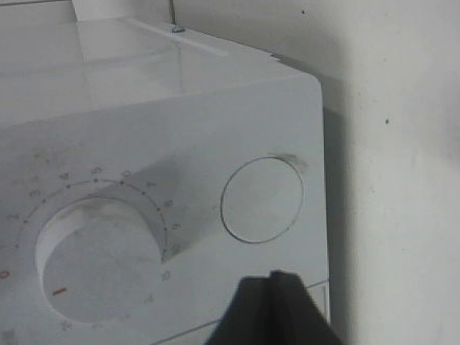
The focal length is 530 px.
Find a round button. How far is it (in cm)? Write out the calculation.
Location: (261, 207)
Edges: (262, 158), (262, 242)
Size in the image = 242 - 158 = 84 px
Physical size ≈ 3.4 cm
Depth = focal length × physical size / size in the image = 530 × 3.4 / 84 = 21.5 cm
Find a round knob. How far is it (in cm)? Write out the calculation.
Location: (96, 252)
Edges: (69, 205), (123, 313)
Size in the image = √((123 - 69)² + (313 - 205)²) = 121 px
Physical size ≈ 3.9 cm
Depth = focal length × physical size / size in the image = 530 × 3.9 / 121 = 17.1 cm
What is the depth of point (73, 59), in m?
0.254
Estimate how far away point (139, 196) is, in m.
0.179
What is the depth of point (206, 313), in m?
0.207
